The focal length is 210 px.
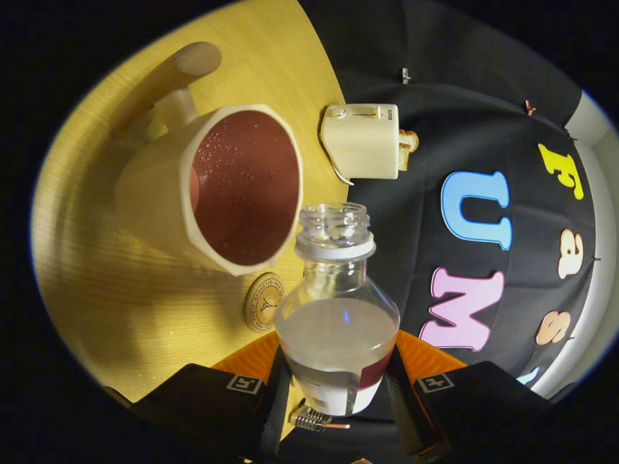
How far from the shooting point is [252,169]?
115mm

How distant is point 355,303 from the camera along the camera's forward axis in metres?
0.088

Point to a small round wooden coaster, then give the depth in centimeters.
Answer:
(263, 301), 24.1 centimeters

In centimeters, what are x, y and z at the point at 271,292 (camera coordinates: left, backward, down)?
(5.1, -25.8, 8.7)

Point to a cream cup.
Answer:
[233,187]

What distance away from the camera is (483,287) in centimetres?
51.4

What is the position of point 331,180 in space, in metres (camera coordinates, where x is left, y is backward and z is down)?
(-0.051, -0.512, -0.147)

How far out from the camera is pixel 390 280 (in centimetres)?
63.3

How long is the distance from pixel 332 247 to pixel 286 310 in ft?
0.150

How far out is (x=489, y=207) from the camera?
546mm

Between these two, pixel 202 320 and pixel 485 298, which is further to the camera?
pixel 485 298

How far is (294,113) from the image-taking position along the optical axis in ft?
1.022

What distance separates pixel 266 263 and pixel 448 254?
681mm

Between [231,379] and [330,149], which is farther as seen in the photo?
[330,149]

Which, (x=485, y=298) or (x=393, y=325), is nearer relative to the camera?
(x=393, y=325)

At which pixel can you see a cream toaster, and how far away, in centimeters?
(362,142), 35.8 centimeters

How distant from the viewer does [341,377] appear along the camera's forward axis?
7.8cm

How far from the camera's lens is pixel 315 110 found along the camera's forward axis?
0.382 m

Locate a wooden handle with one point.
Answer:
(166, 83)

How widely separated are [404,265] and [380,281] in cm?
10.1

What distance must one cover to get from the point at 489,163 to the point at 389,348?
0.896 metres

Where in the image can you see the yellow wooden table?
(111, 283)
